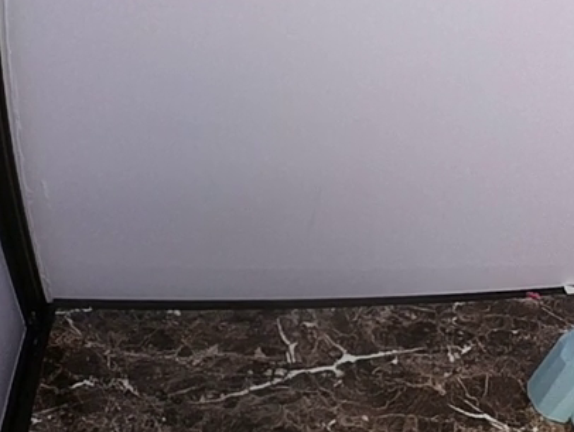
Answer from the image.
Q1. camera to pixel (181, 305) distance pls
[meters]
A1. 0.591 meters.

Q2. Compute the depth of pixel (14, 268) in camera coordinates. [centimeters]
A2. 52.5 centimeters.

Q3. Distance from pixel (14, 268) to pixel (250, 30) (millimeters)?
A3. 390 millimeters.

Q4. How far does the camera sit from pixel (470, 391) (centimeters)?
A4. 52.3 centimeters.

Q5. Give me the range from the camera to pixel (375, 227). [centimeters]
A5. 60.4 centimeters.

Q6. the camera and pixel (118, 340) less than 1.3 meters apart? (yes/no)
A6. Yes.

